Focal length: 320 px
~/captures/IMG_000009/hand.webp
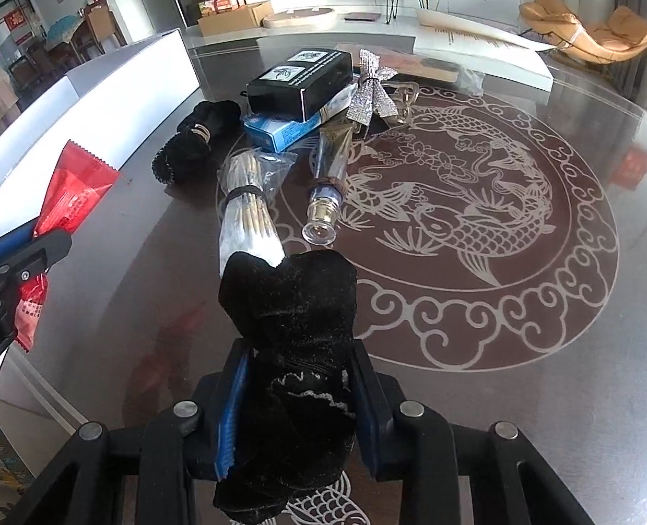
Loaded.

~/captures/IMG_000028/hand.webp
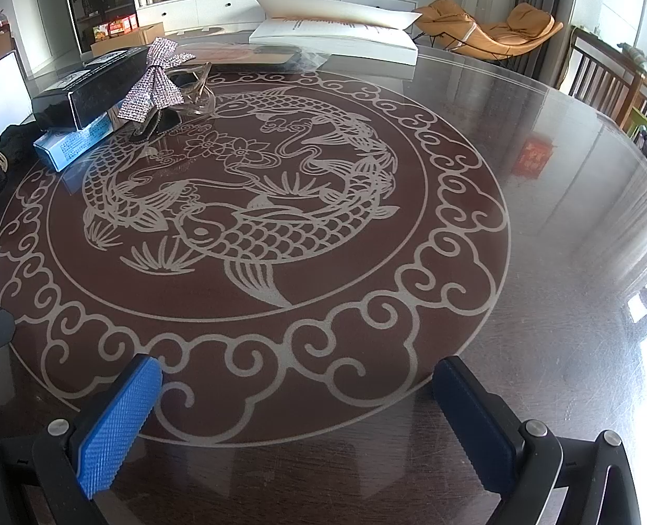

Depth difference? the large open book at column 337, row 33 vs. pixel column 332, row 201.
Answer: 148 mm.
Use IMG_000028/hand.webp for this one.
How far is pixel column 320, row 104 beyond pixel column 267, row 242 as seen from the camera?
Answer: 89 mm.
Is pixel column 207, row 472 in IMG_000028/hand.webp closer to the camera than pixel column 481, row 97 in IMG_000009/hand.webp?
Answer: Yes.
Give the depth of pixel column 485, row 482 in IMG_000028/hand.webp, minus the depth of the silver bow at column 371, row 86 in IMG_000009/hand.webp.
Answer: -179 mm.
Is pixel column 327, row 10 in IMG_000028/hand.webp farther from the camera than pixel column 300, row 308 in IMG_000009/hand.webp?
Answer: Yes.
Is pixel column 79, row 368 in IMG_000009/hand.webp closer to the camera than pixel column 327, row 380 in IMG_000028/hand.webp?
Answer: No.
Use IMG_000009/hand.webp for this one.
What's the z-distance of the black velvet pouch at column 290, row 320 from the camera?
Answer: 106 mm.
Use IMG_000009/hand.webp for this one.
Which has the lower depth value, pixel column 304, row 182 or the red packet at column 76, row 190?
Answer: The red packet at column 76, row 190.
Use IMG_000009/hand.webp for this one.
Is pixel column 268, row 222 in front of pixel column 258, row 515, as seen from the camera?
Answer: No.
